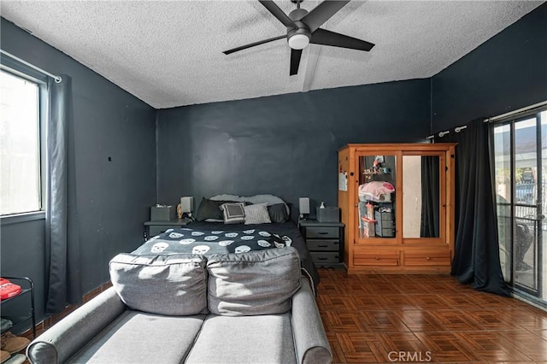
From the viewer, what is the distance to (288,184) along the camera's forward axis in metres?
4.62

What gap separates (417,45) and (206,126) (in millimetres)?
3141

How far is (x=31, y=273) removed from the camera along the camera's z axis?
235cm

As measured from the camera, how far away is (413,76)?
442 centimetres

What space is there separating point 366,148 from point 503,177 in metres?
1.51

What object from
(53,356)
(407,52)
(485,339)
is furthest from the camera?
(407,52)

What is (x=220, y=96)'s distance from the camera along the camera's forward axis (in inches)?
173

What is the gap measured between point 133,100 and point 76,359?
345 cm

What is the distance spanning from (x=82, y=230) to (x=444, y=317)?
3.55m

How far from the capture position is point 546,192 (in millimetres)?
2719

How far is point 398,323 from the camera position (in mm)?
2482

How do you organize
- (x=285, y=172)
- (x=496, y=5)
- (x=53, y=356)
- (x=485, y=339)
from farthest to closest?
(x=285, y=172) > (x=496, y=5) > (x=485, y=339) > (x=53, y=356)

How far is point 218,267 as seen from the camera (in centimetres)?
174

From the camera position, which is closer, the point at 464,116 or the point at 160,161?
the point at 464,116

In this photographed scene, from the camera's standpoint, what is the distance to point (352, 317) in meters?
2.59

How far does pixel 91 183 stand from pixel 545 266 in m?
4.60

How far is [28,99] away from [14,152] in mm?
477

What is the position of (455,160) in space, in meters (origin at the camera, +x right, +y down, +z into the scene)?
(2.39, -0.29, 3.80)

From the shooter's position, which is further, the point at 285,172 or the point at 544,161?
the point at 285,172

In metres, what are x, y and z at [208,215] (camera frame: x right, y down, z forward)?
(-0.94, 0.49, 4.17)

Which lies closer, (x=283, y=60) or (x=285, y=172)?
(x=283, y=60)

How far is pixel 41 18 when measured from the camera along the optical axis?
2.13 m

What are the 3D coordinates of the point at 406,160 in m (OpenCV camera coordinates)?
(1.75, -0.29, 3.81)
